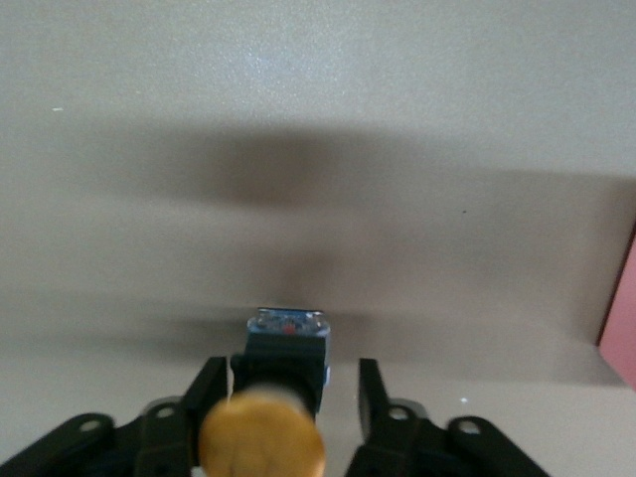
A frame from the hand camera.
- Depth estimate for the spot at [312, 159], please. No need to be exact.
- That's 16cm.
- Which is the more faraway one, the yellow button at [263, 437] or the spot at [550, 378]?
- The spot at [550, 378], by depth.
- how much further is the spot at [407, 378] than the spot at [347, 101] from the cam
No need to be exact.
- That's about 4cm.
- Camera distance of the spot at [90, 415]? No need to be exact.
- About 11cm from the camera.
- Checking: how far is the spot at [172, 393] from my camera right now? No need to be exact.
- The spot at [172, 393] sits about 20cm away.
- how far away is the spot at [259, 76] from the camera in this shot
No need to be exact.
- 15cm or so.
